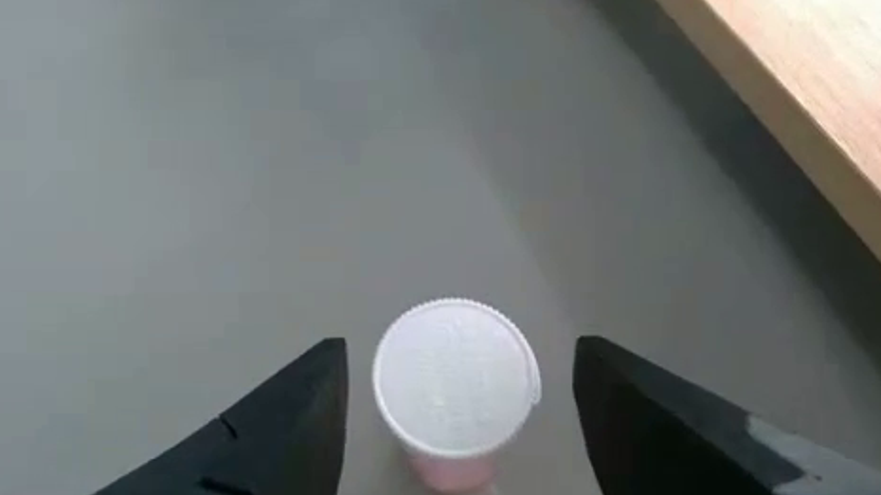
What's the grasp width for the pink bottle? roughly 2.6 centimeters
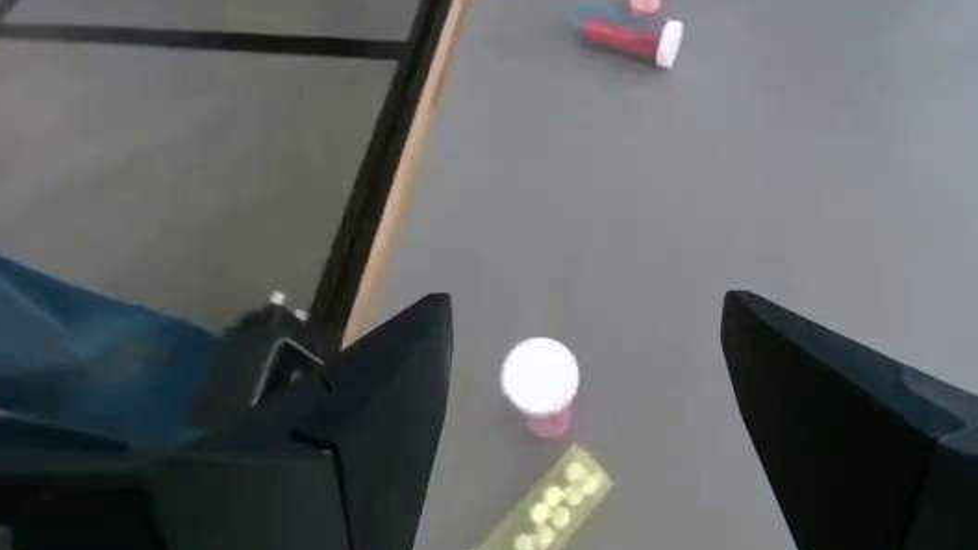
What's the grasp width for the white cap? roughly 2.7 centimeters
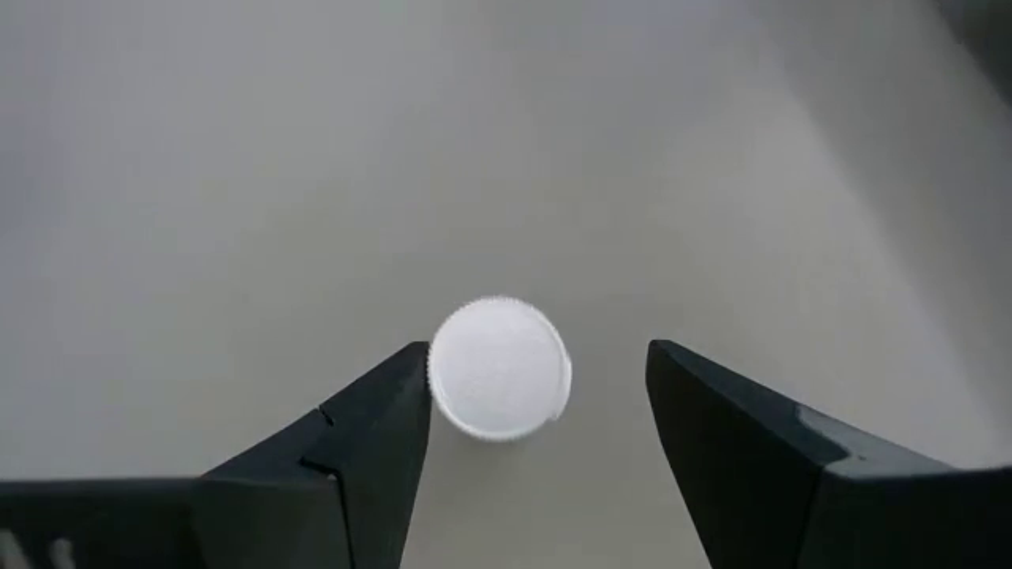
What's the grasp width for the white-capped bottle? roughly 2.6 centimeters
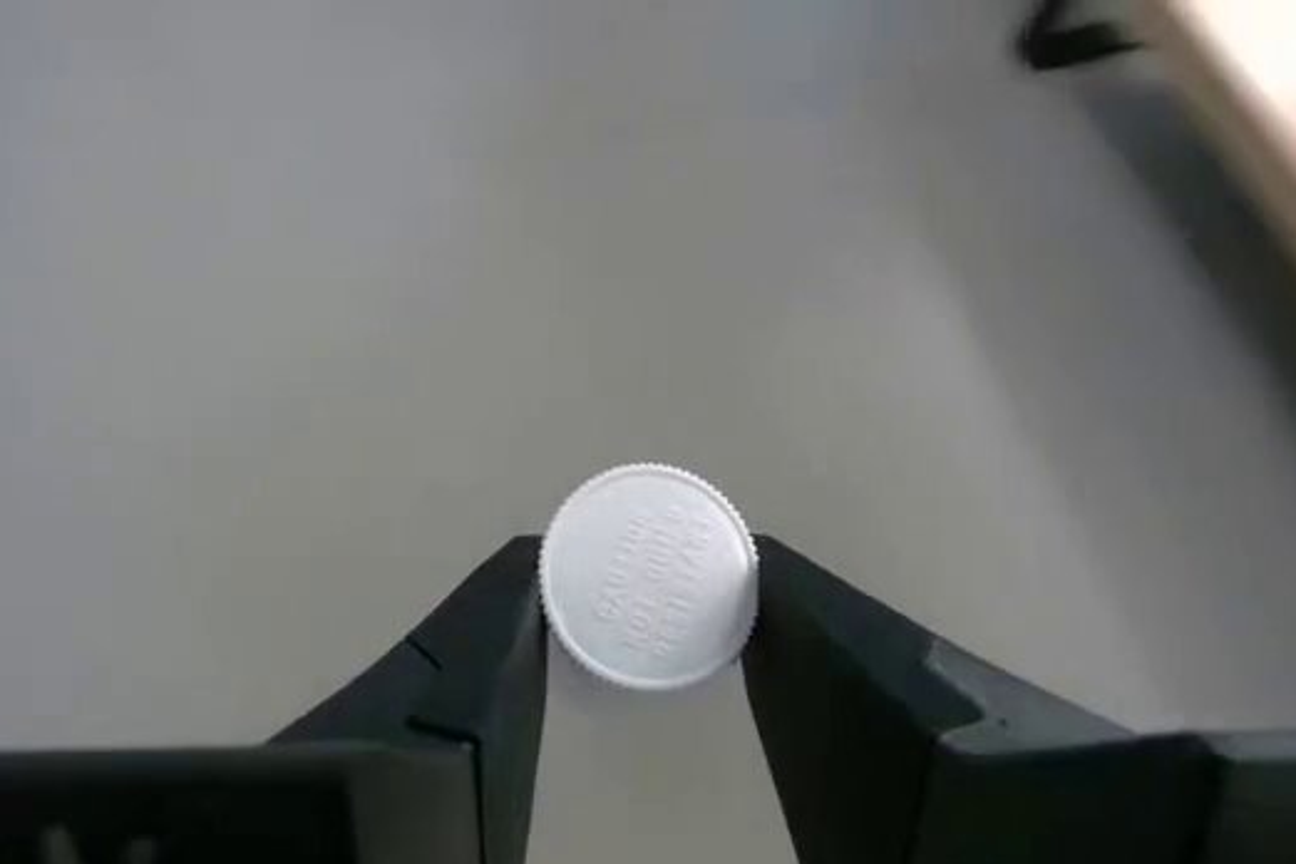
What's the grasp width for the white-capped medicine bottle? roughly 2.5 centimeters
